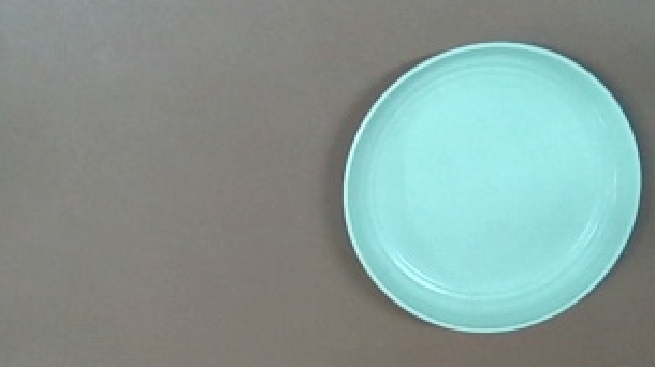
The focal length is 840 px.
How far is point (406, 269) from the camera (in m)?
0.594
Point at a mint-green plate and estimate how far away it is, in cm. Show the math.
Pixel: (492, 162)
Opposite edges: (344, 187), (638, 187)
Apparent size = 638 - 344 = 294 px
Physical size ≈ 19.7 cm
Distance from the camera = focal length * physical size / apparent size = 840 * 19.7 / 294 = 56.3 cm
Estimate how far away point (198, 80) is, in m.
0.567
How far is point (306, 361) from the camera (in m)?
0.632
